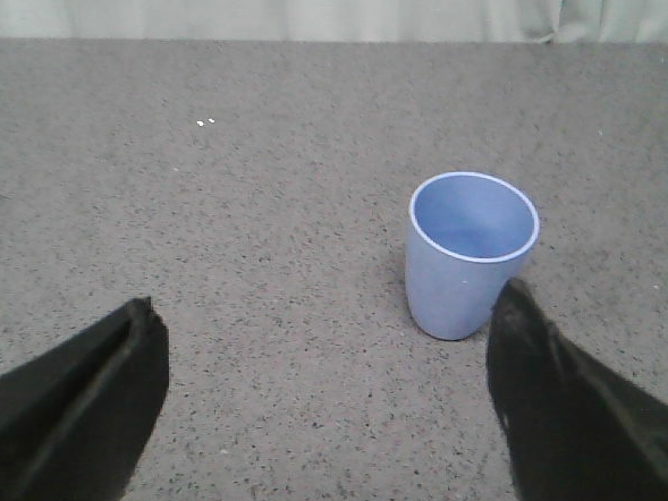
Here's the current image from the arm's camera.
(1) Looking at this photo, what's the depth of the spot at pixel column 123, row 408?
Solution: It's 9 cm away.
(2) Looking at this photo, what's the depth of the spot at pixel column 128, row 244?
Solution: It's 46 cm away.
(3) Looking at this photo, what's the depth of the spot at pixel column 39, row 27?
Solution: It's 69 cm away.
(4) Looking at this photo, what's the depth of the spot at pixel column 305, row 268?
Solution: It's 45 cm away.
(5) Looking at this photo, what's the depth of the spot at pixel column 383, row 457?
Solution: It's 35 cm away.
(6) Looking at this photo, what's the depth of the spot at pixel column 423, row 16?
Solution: It's 68 cm away.
